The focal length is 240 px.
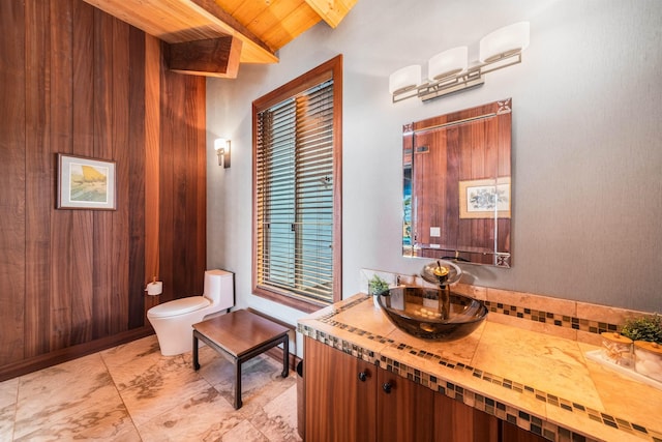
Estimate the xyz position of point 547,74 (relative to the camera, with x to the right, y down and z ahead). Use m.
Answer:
(0.94, -0.64, 1.04)

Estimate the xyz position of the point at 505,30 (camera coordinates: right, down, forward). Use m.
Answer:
(0.78, -0.85, 1.06)

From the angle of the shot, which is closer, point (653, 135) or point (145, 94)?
point (653, 135)

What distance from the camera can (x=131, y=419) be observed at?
1.50 meters

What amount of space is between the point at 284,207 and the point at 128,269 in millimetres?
1799

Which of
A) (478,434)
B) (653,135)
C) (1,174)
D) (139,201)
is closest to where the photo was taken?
(478,434)

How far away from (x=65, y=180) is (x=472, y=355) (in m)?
3.22

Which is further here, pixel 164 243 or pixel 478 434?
pixel 164 243

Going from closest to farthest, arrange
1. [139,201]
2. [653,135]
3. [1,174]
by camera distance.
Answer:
1. [653,135]
2. [1,174]
3. [139,201]

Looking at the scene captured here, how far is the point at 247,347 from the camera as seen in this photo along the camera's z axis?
5.58 feet

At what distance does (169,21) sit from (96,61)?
83 centimetres

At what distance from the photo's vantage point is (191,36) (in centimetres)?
235

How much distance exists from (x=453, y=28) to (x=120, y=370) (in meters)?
3.41

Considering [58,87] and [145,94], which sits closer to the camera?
[58,87]

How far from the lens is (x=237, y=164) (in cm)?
269

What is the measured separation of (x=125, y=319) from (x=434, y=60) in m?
3.46

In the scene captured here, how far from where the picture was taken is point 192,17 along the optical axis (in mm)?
1988

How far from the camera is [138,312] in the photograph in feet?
8.32

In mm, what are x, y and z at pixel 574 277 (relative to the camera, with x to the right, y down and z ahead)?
(1015, 237, 990)

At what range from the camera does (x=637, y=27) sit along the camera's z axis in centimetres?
89

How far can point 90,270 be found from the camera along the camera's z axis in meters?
2.25

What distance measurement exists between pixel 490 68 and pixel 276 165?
178 cm

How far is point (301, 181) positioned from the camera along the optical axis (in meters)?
2.11
